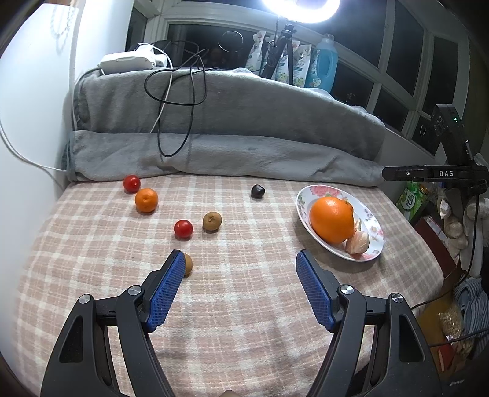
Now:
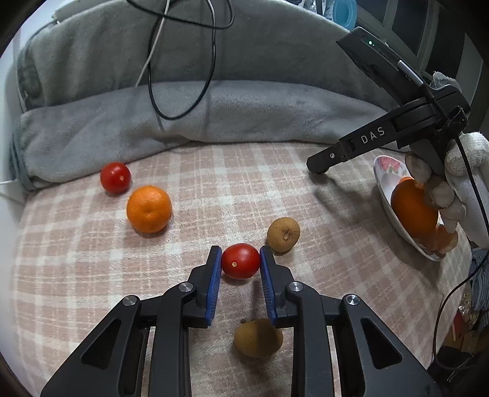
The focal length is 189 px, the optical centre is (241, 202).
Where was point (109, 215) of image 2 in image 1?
[124, 201]
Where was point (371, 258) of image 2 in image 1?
[281, 250]
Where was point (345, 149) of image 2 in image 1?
moved
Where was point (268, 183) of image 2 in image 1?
[217, 198]
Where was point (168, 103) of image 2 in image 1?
[167, 146]
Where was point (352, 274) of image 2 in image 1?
[258, 254]
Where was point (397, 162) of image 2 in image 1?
[336, 191]
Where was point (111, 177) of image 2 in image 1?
[129, 182]
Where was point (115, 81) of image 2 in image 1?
[138, 126]
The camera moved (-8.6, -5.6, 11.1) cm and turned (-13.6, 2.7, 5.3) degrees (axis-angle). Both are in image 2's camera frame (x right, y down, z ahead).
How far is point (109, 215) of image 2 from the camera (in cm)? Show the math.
In image 1: (124, 201)
Lens distortion: too large to triangulate
Depth ≈ 14.0 cm
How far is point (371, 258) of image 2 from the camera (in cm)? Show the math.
In image 1: (281, 250)
Lens distortion: too large to triangulate
Depth ≈ 15.1 cm
